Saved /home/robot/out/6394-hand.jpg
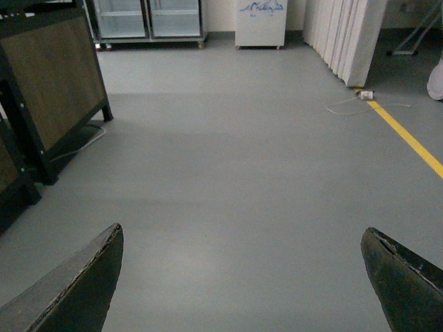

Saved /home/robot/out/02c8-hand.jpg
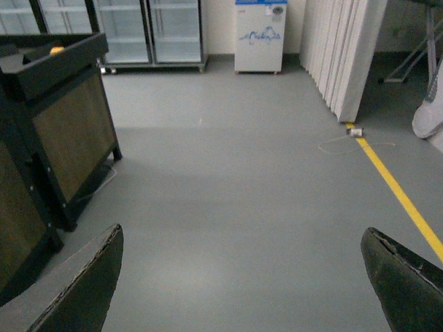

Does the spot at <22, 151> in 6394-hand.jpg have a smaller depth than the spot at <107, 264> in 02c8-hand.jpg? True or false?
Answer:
False
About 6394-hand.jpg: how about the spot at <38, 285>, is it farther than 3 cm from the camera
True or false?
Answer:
True
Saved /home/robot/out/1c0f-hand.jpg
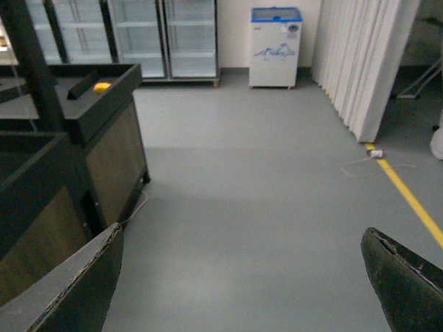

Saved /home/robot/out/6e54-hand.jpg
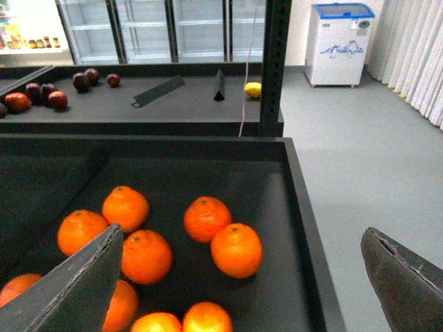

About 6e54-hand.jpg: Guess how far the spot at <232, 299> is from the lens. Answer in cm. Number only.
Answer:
50
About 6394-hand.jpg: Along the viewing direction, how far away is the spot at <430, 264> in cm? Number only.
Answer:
8
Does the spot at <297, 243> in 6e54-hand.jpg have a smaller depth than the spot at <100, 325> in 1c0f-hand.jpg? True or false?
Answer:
False
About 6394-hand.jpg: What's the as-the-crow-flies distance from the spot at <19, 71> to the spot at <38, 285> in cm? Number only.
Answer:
126
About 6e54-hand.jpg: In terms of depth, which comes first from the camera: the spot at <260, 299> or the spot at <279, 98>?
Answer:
spot at <260, 299>
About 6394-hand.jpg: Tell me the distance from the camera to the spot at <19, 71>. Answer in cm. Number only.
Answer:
105
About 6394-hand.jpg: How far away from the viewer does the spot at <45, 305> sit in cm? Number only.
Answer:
6
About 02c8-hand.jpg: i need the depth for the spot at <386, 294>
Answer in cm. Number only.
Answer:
9
